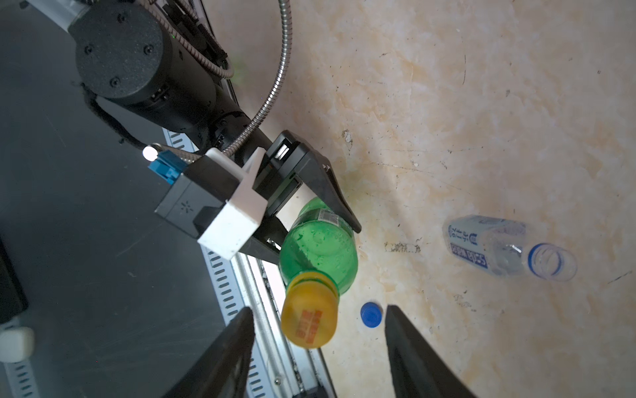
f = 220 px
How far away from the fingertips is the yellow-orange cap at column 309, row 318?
2.2 cm
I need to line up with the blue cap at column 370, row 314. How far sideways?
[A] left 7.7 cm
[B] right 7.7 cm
[B] right 7.7 cm
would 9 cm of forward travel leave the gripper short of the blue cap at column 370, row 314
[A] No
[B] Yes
[B] Yes
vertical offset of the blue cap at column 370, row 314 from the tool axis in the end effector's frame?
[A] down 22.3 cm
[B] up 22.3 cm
[A] down 22.3 cm
